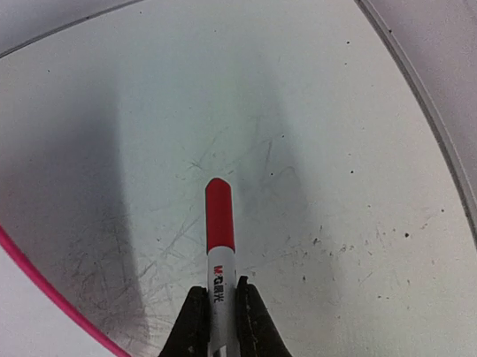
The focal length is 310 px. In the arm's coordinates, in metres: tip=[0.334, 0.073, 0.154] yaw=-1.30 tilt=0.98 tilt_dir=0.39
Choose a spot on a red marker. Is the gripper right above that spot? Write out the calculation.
Red marker: pixel (219, 219)
Where the gripper would land: (228, 297)
Offset right in the picture ≈ -0.005 m
Offset up in the picture ≈ 0.033 m
Picture right, in the arm's axes = (cos(yaw), sin(yaw)) = (cos(-1.30), sin(-1.30)) = (0.267, -0.964)
Picture up, in the arm's axes = (-sin(yaw), cos(yaw)) = (0.964, 0.267)
Move = offset right × picture right + offset up × picture up = -0.005 × (0.267, -0.964) + 0.033 × (0.964, 0.267) = (0.030, 0.014) m
Target = tip + move = (0.334, 0.073) + (0.030, 0.014) = (0.364, 0.087) m
Length of the move = √(0.030² + 0.014²) = 0.033 m
Lined up (within 0.02 m)? 0.033 ≥ 0.02, so no
